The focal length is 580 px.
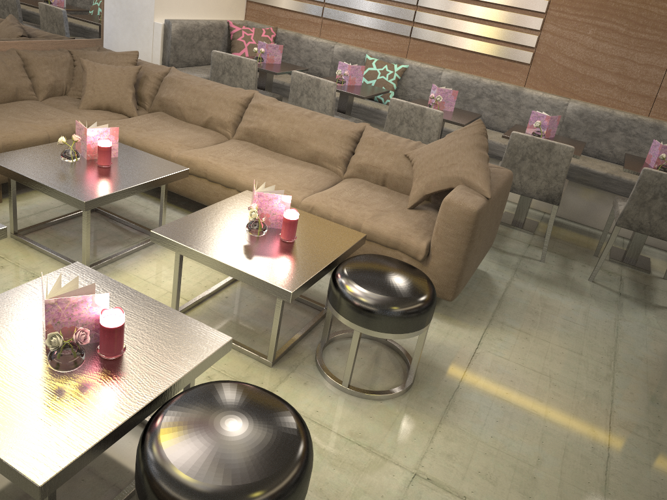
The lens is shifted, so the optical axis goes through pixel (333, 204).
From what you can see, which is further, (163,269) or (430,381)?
(163,269)

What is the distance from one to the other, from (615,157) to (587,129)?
0.31 m

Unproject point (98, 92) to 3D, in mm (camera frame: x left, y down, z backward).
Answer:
(1479, -703, -3617)

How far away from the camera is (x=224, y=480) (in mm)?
1239

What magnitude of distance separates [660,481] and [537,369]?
62 centimetres

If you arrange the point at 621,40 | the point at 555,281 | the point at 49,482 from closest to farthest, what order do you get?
the point at 49,482 → the point at 555,281 → the point at 621,40

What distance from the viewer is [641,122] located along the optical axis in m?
4.34

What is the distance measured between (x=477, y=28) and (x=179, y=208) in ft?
9.71

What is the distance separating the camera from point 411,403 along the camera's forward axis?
7.28ft

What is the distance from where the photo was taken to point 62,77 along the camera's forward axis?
12.4 feet

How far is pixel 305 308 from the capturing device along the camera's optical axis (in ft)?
8.86

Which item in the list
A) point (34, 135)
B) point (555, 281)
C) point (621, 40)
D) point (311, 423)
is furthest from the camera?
point (621, 40)

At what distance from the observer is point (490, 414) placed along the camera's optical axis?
88.2 inches

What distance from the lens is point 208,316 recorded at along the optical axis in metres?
2.51

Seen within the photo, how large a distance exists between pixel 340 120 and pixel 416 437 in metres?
1.92

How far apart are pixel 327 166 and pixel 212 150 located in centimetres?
67

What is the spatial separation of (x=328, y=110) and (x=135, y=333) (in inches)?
104

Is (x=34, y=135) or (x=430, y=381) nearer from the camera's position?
(x=430, y=381)

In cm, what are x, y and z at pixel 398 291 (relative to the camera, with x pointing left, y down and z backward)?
(-24, 32, -211)

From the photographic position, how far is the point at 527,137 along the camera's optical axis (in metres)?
3.46

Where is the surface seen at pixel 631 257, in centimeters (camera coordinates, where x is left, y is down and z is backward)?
(-200, 36, -387)

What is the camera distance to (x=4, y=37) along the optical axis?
3.69 metres

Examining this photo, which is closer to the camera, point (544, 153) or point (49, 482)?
point (49, 482)
